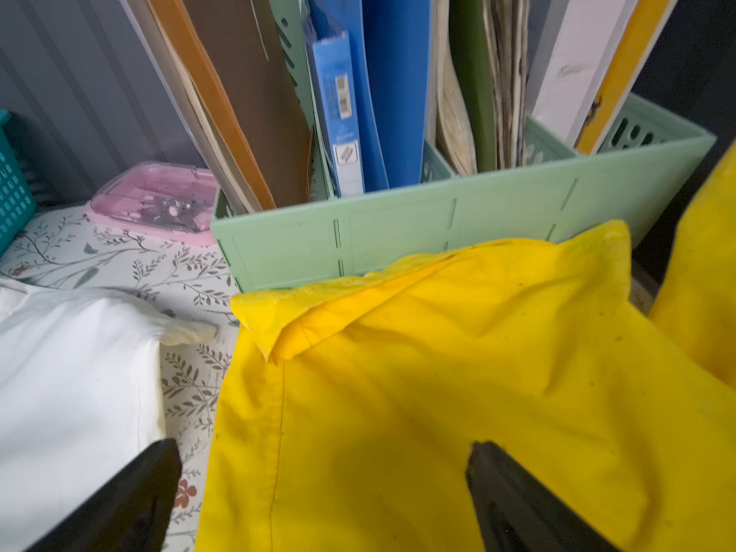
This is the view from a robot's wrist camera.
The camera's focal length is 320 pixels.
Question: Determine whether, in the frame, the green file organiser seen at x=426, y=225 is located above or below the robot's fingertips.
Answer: above

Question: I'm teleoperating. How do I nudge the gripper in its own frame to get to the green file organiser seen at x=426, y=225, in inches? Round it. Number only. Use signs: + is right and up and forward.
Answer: [3, 1, 6]

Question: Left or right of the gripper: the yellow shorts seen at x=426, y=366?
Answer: right

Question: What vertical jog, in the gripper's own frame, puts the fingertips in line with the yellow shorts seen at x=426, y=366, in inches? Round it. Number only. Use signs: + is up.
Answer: -2

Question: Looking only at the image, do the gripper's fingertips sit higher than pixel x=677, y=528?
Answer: yes

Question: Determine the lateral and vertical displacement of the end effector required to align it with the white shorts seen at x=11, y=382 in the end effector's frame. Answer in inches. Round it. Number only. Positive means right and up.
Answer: [-10, -4]

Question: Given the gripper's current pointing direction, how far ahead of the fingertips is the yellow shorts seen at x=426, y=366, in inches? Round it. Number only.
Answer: 4

